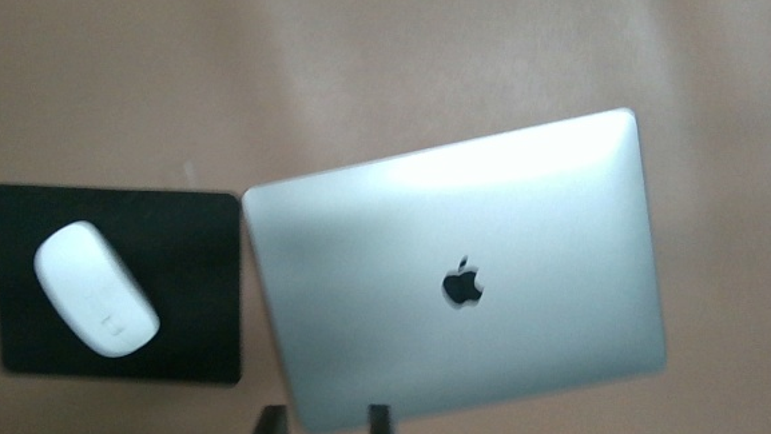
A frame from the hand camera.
Q1. Can you tell how far the silver-grey laptop near (473, 273) is from the camera?
(A) 408 millimetres
(B) 291 millimetres
A1. A

Q2. I'm curious how wide the silver-grey laptop near (473, 273) is.
(A) 460 millimetres
(B) 210 millimetres
A2. B

Q3. Need the silver-grey laptop near (473, 273)'s length.
(A) 305 millimetres
(B) 562 millimetres
A3. A

